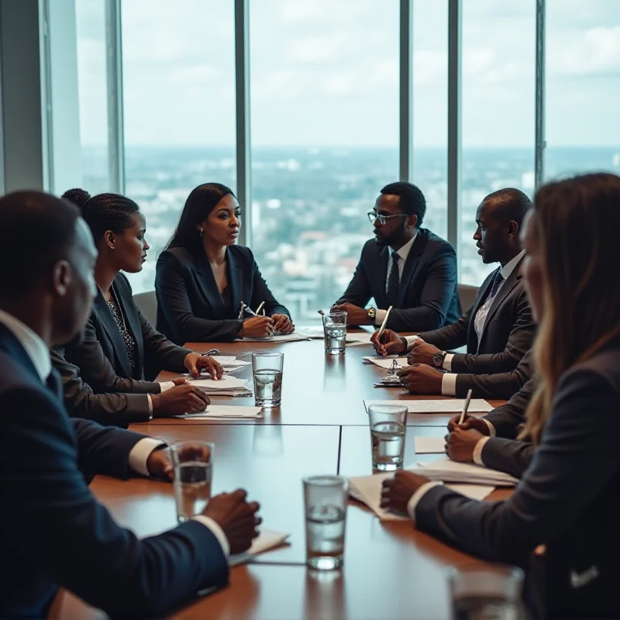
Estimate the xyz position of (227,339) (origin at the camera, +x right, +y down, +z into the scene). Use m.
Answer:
(-0.40, 0.14, 4.24)

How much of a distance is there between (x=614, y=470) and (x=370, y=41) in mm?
5515

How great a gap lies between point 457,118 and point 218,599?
17.8ft

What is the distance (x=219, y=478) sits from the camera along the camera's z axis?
2.01 m

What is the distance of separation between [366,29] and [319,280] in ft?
6.20

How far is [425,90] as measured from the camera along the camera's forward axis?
6.41m

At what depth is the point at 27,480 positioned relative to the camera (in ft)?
4.12

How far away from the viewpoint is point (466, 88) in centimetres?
638

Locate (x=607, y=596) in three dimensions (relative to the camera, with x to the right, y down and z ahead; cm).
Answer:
(46, 44, 134)

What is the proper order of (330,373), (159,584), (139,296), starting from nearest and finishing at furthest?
(159,584), (330,373), (139,296)

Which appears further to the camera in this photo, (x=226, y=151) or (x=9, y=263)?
(x=226, y=151)

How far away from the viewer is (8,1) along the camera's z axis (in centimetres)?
547

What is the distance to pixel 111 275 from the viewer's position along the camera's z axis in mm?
3414

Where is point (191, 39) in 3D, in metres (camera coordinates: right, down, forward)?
(-0.88, -2.01, 6.52)

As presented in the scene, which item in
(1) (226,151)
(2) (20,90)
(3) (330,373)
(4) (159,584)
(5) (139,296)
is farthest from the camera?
(1) (226,151)

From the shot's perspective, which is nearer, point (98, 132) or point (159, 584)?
point (159, 584)

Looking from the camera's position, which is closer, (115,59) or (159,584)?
(159,584)

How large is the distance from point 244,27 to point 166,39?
25.7 inches

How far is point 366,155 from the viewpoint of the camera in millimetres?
6578

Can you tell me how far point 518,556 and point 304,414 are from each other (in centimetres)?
126

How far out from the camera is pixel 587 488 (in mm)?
1400

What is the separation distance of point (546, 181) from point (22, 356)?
3.11 feet

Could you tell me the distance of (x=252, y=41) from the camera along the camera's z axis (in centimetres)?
645
